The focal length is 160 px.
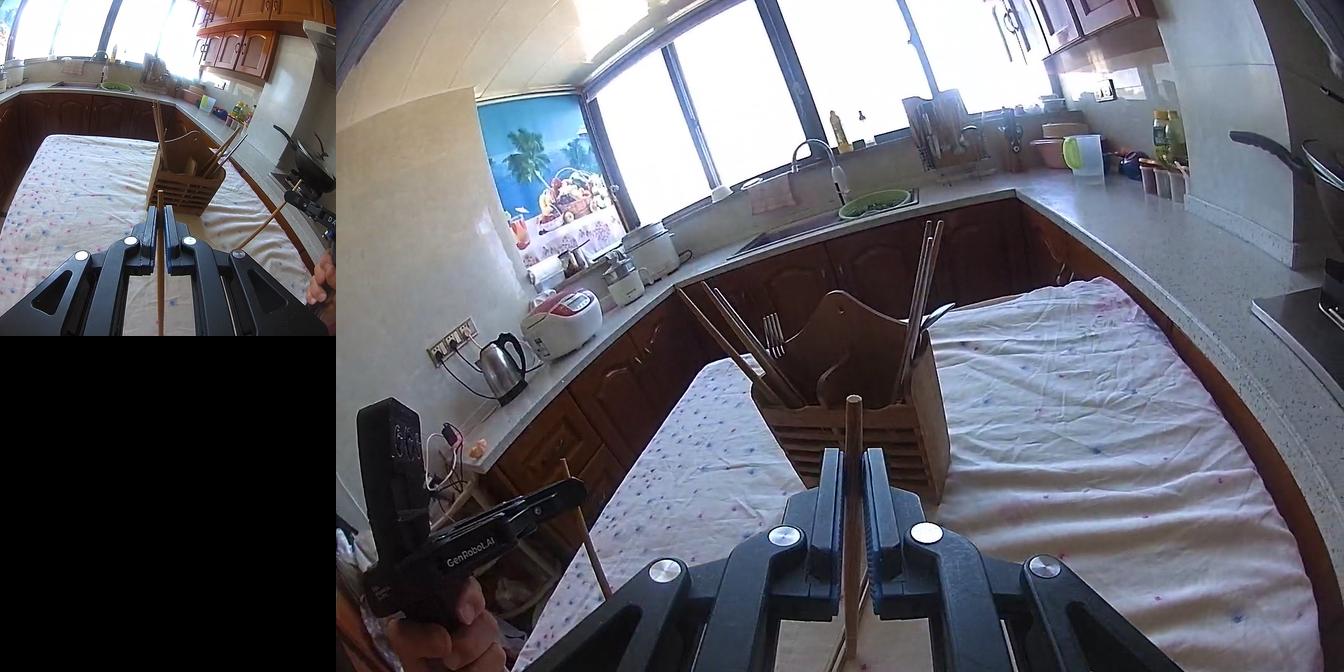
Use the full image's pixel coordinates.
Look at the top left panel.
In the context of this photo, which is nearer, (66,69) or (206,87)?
(66,69)

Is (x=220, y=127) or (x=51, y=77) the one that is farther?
(x=51, y=77)

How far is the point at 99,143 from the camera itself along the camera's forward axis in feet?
1.71

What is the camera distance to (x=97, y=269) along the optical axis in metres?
0.06

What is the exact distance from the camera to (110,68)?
1.39 m

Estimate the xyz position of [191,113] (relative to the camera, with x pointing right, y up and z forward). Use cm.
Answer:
(18.3, 41.3, 115.8)

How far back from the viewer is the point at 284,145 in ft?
2.40

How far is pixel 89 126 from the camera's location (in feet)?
3.99

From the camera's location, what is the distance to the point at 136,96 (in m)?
1.20

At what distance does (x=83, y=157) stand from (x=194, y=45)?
1.91m

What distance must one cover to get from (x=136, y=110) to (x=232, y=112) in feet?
2.83

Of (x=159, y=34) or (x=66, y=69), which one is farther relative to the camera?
(x=159, y=34)

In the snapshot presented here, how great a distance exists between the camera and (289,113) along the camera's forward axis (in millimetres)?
683

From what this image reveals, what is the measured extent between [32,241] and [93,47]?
2020 mm

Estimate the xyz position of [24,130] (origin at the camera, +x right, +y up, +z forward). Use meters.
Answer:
(-1.286, 0.346, 0.972)

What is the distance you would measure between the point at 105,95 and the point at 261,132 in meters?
1.17

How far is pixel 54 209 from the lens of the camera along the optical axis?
26.3cm
